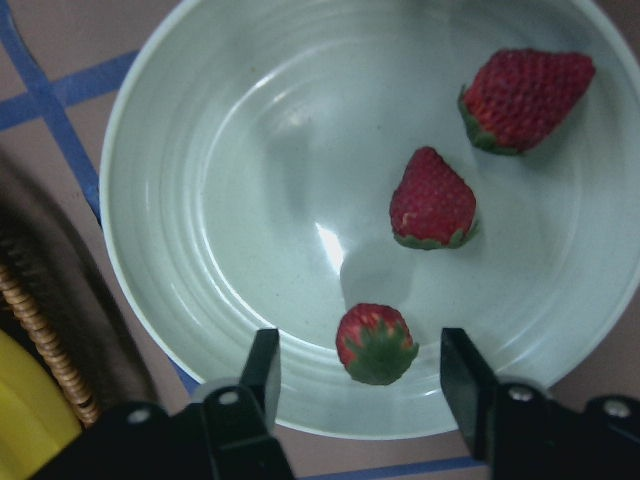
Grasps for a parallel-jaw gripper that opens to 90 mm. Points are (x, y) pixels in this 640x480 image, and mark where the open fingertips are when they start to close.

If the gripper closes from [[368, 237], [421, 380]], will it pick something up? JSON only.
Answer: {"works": true}

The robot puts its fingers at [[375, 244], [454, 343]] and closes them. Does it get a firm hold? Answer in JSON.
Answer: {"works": false, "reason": "slips"}

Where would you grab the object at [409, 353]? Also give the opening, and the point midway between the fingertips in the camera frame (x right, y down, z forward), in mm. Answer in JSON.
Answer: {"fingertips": [[314, 320], [440, 321]], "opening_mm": 53, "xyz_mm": [20, 35, 198]}

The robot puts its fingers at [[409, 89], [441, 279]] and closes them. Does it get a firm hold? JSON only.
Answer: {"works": true}

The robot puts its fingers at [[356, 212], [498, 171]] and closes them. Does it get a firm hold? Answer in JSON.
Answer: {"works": true}

